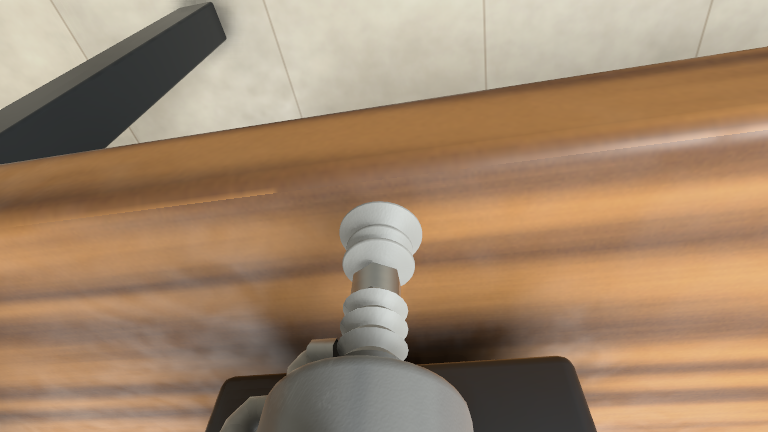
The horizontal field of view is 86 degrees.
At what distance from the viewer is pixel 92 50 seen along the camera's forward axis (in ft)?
2.748

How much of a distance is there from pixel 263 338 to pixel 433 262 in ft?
0.322

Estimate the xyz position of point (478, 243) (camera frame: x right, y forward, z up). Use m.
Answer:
(0.037, 0.161, -0.011)

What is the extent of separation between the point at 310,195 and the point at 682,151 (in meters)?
0.124

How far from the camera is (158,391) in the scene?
244 millimetres

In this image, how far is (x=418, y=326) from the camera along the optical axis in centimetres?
19.5

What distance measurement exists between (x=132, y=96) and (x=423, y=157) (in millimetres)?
532

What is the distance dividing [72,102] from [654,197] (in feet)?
1.750

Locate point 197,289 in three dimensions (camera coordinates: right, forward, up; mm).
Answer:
(-83, 184, -33)

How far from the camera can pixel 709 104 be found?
136mm

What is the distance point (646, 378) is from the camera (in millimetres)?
216

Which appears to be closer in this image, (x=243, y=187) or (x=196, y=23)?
(x=243, y=187)

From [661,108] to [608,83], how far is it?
0.087ft

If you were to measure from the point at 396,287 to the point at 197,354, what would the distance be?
16.3cm

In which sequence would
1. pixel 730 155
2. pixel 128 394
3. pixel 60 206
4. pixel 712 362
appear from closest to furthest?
1. pixel 730 155
2. pixel 60 206
3. pixel 712 362
4. pixel 128 394

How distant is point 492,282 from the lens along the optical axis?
174 millimetres

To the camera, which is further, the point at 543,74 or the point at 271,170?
the point at 543,74

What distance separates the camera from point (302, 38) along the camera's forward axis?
0.808m

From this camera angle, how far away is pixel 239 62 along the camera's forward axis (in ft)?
2.762

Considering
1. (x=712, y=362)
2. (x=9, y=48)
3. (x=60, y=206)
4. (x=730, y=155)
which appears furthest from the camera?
(x=9, y=48)

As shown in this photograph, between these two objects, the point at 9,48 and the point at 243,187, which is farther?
the point at 9,48

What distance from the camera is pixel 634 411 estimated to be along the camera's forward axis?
0.238m

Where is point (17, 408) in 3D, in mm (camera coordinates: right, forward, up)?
(-235, 265, -123)
